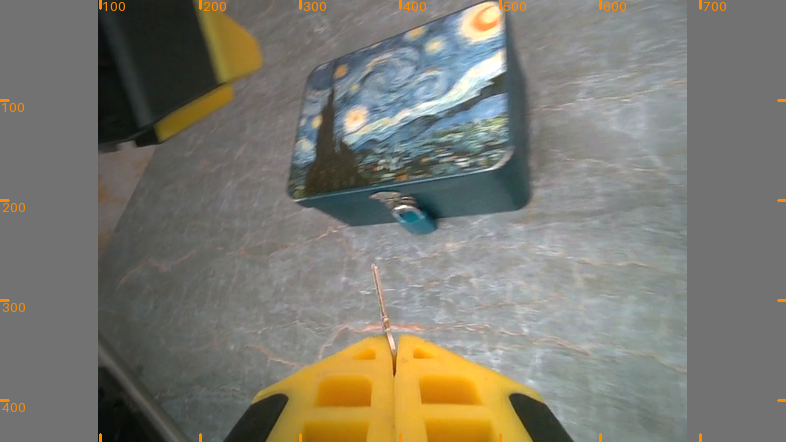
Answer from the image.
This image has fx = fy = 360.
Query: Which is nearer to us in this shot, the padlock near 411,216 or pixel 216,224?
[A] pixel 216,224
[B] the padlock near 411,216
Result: [B] the padlock near 411,216
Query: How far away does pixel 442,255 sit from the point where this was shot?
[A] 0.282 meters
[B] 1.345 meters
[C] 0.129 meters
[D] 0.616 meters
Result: [A] 0.282 meters
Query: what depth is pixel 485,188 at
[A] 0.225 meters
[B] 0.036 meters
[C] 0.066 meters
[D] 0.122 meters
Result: [A] 0.225 meters
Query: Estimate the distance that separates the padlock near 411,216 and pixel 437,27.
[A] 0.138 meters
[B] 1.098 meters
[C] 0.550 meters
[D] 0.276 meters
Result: [A] 0.138 meters
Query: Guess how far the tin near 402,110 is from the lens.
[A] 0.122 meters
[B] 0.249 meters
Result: [B] 0.249 meters
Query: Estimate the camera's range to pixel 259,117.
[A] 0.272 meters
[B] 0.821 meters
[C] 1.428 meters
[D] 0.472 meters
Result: [D] 0.472 meters
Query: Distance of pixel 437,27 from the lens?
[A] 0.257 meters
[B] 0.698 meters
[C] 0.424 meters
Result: [A] 0.257 meters
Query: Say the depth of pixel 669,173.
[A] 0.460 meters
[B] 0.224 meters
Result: [B] 0.224 meters
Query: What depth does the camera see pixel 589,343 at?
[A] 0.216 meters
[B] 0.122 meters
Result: [A] 0.216 meters
